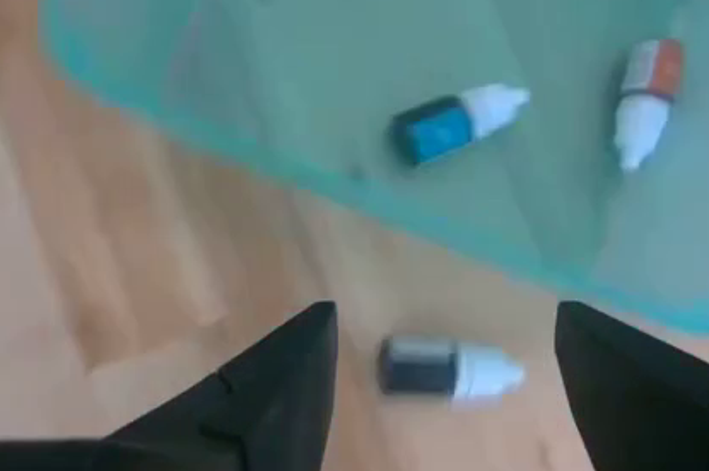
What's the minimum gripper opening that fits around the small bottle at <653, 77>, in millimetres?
18 mm

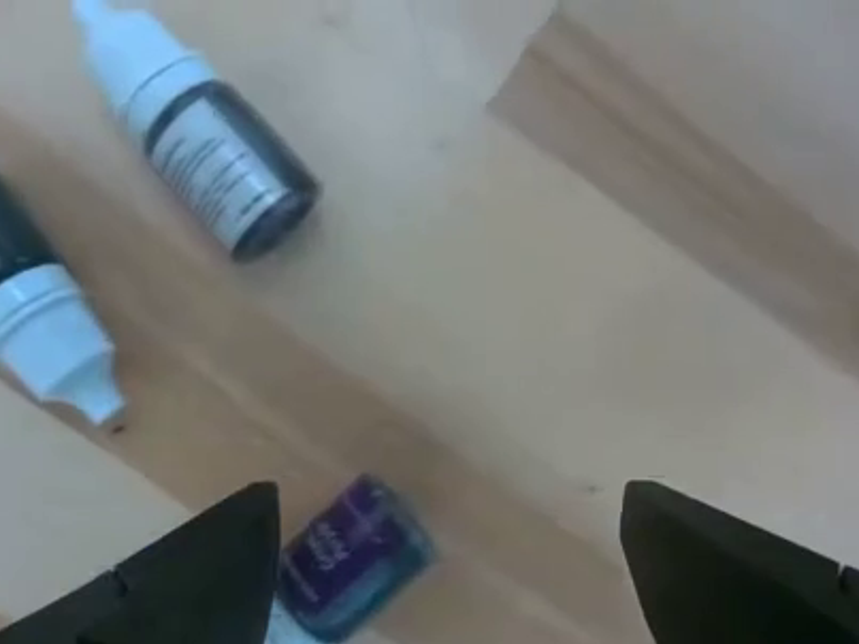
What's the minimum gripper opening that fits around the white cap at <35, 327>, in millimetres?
15 mm

